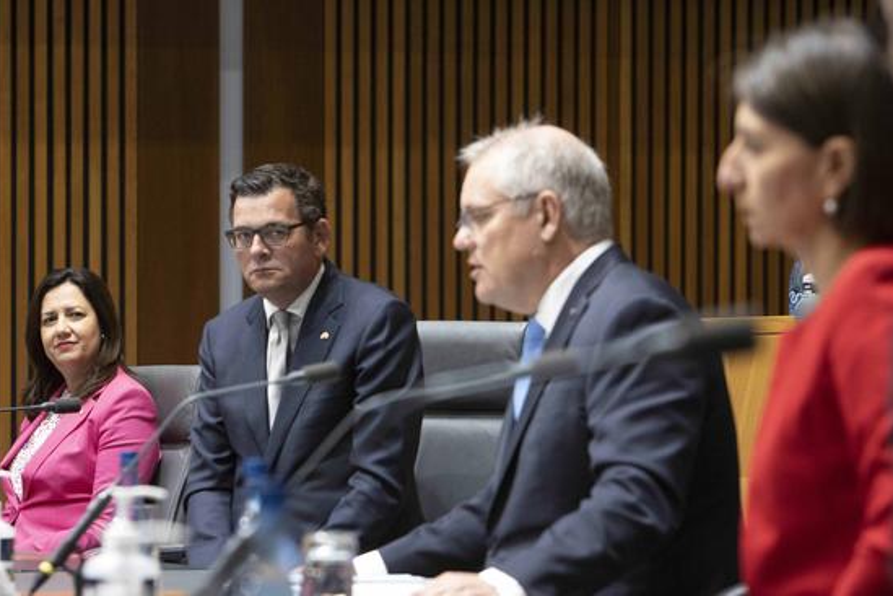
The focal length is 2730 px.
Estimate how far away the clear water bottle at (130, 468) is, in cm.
382.9
